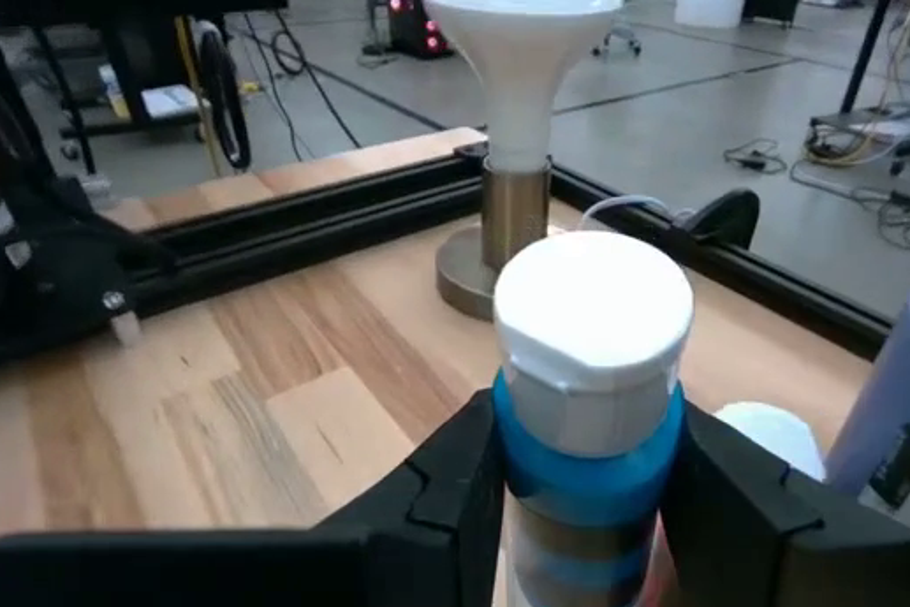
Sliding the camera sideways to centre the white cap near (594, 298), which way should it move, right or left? right
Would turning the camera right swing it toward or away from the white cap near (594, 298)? toward
